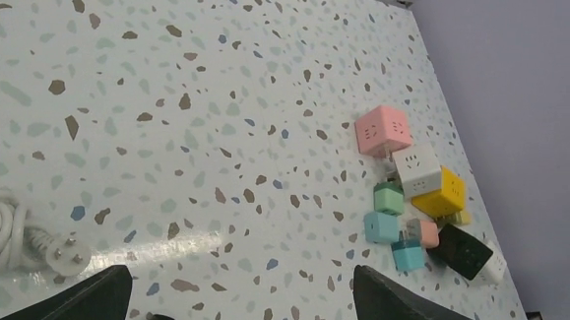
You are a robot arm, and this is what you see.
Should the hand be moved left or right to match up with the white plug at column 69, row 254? Left.
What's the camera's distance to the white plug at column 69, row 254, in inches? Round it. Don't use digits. Thirteen inches.
